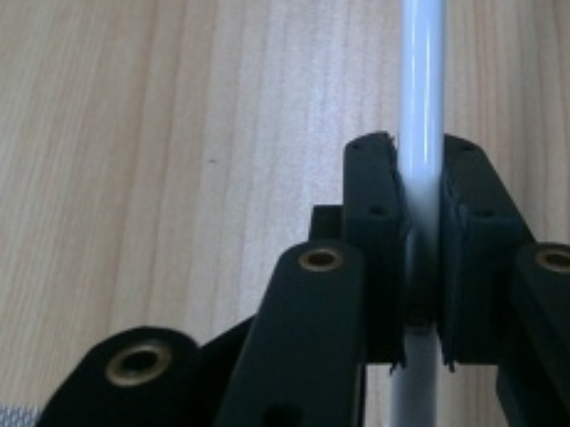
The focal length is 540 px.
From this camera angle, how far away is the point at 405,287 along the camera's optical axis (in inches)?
3.62

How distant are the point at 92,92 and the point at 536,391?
158 mm

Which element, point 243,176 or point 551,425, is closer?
point 551,425

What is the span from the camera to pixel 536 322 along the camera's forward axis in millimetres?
63

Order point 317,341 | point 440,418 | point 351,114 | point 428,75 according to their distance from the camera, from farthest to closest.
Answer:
point 351,114
point 440,418
point 428,75
point 317,341

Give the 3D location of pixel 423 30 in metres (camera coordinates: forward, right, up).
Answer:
(0.089, 0.024, 0.032)

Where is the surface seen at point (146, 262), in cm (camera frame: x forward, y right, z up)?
(15.9, -3.8, -1.4)

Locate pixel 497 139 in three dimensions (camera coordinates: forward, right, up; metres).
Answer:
(0.134, 0.056, 0.019)

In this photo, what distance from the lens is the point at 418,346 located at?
0.299 feet

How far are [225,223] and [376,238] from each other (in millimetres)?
80

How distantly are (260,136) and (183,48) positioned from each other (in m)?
0.041

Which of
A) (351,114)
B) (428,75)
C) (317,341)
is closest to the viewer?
(317,341)

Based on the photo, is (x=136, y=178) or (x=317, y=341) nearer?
(x=317, y=341)

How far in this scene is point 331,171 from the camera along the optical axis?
0.147m

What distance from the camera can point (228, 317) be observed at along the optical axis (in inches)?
5.80

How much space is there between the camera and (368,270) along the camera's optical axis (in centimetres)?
8.2

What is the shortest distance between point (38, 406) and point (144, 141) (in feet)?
0.255

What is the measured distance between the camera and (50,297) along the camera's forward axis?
16.6 cm

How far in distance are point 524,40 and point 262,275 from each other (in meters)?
0.096

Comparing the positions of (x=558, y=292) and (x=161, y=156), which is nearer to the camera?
(x=558, y=292)

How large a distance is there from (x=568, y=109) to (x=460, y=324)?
0.264 feet

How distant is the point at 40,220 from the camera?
6.85 inches

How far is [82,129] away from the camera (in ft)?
0.581
